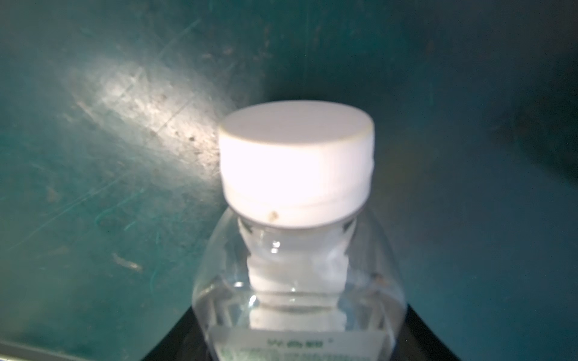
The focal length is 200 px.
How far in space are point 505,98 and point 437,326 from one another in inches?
5.79

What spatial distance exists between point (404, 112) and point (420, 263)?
3.32 inches

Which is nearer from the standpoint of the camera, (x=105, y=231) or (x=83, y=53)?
(x=83, y=53)

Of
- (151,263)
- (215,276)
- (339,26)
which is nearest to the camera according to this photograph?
(339,26)

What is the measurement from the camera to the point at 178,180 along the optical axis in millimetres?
86

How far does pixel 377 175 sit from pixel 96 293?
161 mm

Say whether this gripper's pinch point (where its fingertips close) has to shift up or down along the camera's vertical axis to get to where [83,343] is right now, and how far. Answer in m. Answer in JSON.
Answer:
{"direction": "down", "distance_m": 0.058}

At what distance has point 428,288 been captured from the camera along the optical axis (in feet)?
0.408

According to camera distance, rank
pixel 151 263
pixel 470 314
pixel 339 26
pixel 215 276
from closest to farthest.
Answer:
1. pixel 339 26
2. pixel 215 276
3. pixel 151 263
4. pixel 470 314

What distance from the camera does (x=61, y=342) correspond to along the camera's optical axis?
13.3cm

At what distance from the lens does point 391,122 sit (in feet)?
0.260

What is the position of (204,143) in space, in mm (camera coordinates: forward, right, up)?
(79, -33, 8)

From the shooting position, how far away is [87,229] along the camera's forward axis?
3.73 inches

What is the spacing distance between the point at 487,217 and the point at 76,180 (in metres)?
0.189

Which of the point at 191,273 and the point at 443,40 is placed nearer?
the point at 443,40

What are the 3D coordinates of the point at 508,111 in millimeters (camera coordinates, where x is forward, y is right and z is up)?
(79, 85, 20)

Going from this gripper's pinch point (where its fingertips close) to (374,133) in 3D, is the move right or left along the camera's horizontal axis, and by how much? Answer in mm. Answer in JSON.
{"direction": "right", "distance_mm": 34}

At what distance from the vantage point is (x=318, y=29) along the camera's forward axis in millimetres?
65

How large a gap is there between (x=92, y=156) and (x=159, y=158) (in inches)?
1.00

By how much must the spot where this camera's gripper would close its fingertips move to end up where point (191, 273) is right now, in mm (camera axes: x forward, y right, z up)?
(15, -53, -4)

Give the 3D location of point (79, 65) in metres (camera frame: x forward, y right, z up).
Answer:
(0.066, -0.069, 0.031)

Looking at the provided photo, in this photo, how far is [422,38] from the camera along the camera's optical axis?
2.66 inches

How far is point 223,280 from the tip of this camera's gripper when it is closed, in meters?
0.030

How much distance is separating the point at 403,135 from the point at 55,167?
0.457ft

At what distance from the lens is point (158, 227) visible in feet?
0.314

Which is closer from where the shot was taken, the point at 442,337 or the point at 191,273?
the point at 191,273

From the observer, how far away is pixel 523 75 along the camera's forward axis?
2.92 inches
